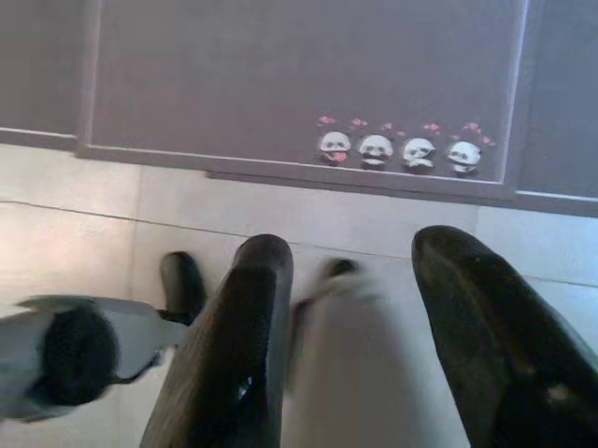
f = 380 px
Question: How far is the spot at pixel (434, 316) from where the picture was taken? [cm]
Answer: 8.7 cm

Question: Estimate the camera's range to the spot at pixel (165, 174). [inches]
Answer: 25.1 in

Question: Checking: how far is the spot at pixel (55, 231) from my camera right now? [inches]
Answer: 26.4 in

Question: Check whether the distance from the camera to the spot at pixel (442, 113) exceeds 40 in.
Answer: no

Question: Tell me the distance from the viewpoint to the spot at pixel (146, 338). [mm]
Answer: 428 mm

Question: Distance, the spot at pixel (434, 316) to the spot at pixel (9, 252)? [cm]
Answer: 81.8 cm

